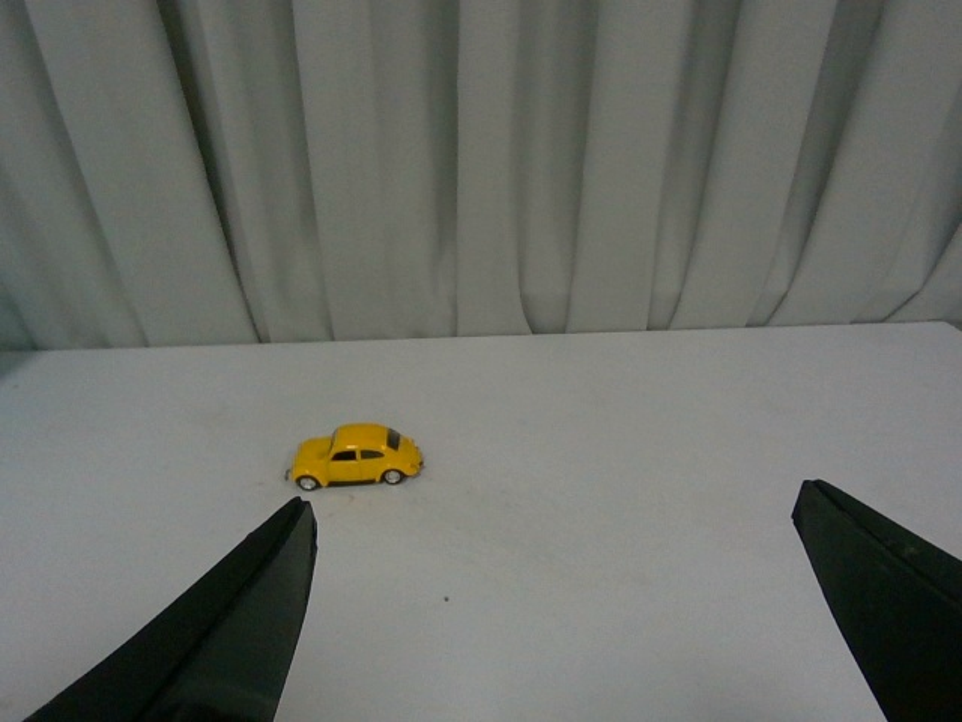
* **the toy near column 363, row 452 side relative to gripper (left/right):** left
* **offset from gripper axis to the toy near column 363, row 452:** left: 10.0cm, down: 21.7cm
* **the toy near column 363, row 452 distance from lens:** 46.1cm
